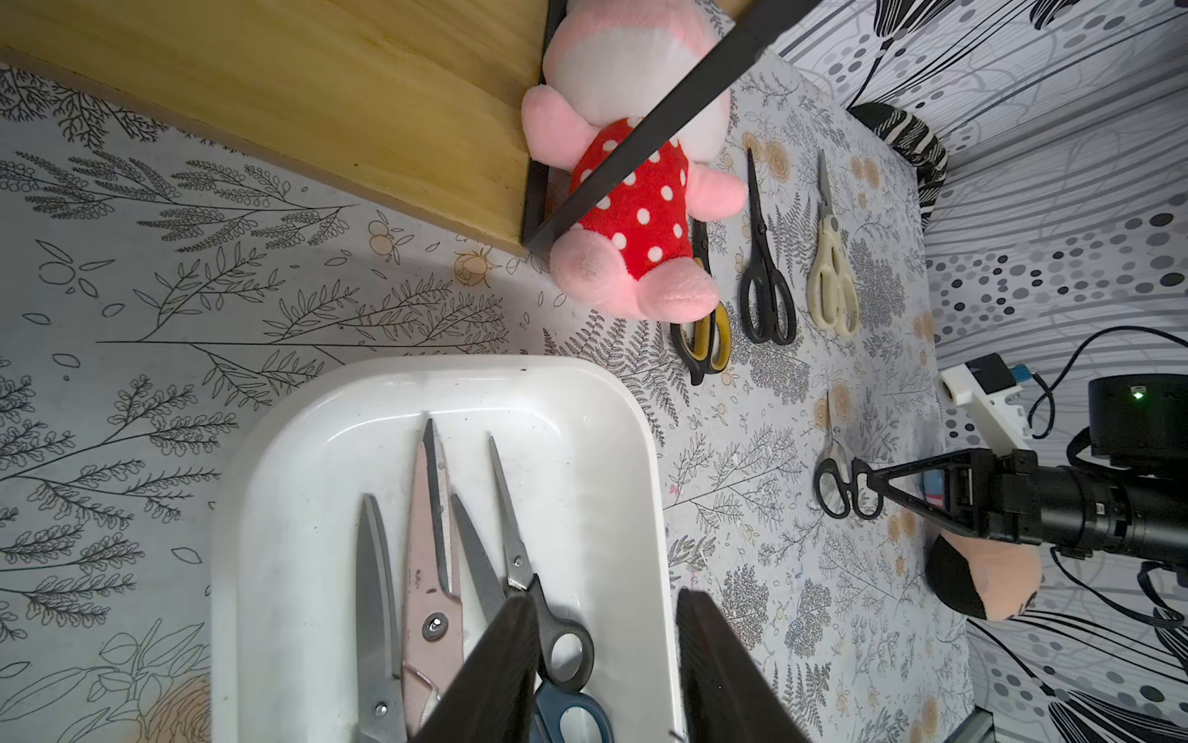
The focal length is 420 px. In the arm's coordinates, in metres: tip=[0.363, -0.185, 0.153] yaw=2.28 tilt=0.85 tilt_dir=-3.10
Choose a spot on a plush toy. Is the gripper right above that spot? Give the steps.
Plush toy: at (624, 47)
Where the gripper would land: (441, 522)
Offset right in the picture ~ 0.061 m
Offset up in the picture ~ 0.226 m
Picture right, in the arm's axes = (cos(yaw), sin(yaw)) = (cos(2.28), sin(2.28)) = (-0.651, 0.759)
Picture up, in the arm's axes = (-sin(yaw), cos(yaw)) = (-0.759, -0.651)
Move = offset right * picture right + offset up * picture up = 0.061 * (-0.651, 0.759) + 0.226 * (-0.759, -0.651) = (-0.211, -0.101) m
Target = tip + move = (0.363, -0.185) + (-0.211, -0.101) = (0.152, -0.286) m
Length of the move = sqrt((-0.211)**2 + (-0.101)**2) = 0.234 m
Lined up (within 0.02 m)? 0.234 >= 0.02, so no
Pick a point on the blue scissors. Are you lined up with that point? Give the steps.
Blue scissors: at (559, 700)
Where the gripper would land: (441, 522)
Offset right in the picture ~ 0.060 m
Offset up in the picture ~ -0.087 m
Picture right, in the arm's axes = (cos(yaw), sin(yaw)) = (cos(2.28), sin(2.28)) = (-0.651, 0.759)
Picture up, in the arm's axes = (-sin(yaw), cos(yaw)) = (-0.759, -0.651)
Move = offset right * picture right + offset up * picture up = 0.060 * (-0.651, 0.759) + (-0.087) * (-0.759, -0.651) = (0.027, 0.102) m
Target = tip + move = (0.363, -0.185) + (0.027, 0.102) = (0.390, -0.083) m
Length of the move = sqrt(0.027**2 + 0.102**2) = 0.106 m
Lined up (within 0.02 m)? 0.106 >= 0.02, so no
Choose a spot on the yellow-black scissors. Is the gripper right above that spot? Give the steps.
Yellow-black scissors: at (707, 360)
Where the gripper would land: (441, 522)
Offset right in the picture ~ 0.186 m
Offset up in the picture ~ 0.094 m
Picture right, in the arm's axes = (cos(yaw), sin(yaw)) = (cos(2.28), sin(2.28)) = (-0.651, 0.759)
Picture up, in the arm's axes = (-sin(yaw), cos(yaw)) = (-0.759, -0.651)
Move = offset right * picture right + offset up * picture up = 0.186 * (-0.651, 0.759) + 0.094 * (-0.759, -0.651) = (-0.192, 0.080) m
Target = tip + move = (0.363, -0.185) + (-0.192, 0.080) = (0.171, -0.105) m
Length of the move = sqrt((-0.192)**2 + 0.080**2) = 0.208 m
Lined up (within 0.02 m)? 0.208 >= 0.02, so no
